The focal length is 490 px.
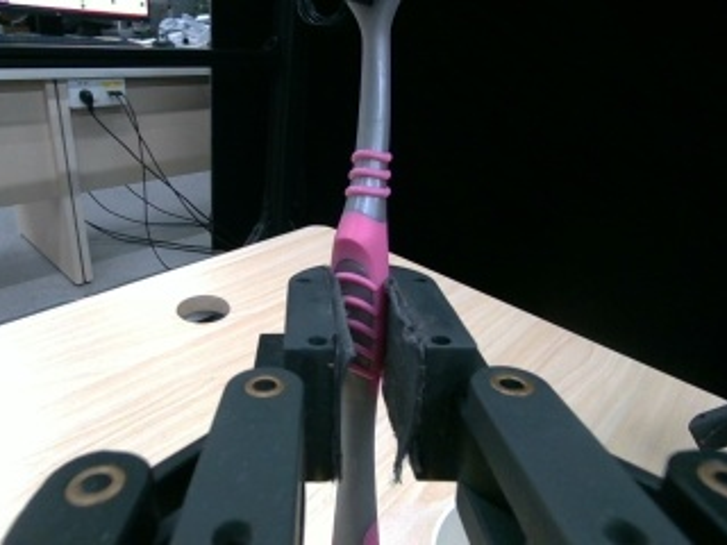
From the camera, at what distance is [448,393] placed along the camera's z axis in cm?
7.8

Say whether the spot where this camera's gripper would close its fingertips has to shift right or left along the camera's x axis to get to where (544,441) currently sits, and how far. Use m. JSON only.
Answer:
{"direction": "right", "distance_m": 0.022}

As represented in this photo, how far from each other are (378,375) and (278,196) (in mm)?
1338

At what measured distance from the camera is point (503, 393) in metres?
0.070

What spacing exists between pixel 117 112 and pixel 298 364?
5.643 feet

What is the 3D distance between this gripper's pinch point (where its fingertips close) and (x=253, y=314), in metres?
0.362

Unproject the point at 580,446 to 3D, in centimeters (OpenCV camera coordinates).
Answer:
(2.5, 2.0, 6.0)

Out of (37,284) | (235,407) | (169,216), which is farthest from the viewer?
(169,216)

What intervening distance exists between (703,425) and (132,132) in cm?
169.0

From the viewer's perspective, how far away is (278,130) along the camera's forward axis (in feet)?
4.319

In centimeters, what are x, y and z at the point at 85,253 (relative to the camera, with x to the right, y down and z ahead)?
(-95.7, -6.7, 160.9)

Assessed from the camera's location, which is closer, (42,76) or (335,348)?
(335,348)

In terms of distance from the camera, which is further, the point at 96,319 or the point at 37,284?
the point at 37,284

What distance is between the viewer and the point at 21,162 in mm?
1361

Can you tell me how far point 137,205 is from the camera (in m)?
2.013

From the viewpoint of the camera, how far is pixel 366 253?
0.098 metres

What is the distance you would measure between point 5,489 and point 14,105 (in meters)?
1.417

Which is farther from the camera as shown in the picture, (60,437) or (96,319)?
(96,319)

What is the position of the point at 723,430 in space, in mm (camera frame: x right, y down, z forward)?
(222, 98, 325)

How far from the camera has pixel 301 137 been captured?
51.55 inches

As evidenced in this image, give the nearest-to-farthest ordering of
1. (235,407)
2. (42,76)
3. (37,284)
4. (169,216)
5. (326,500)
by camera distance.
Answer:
(235,407) → (326,500) → (42,76) → (37,284) → (169,216)

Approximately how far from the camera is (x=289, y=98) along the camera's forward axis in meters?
1.248

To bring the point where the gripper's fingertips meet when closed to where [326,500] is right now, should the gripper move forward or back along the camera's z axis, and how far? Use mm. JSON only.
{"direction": "forward", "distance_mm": 179}

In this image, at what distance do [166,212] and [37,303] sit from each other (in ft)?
2.118

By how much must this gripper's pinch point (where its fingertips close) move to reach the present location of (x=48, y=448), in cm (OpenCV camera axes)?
(-19.7, 10.4, 17.8)

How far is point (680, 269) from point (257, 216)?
1153 mm

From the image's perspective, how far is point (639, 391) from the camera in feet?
1.419
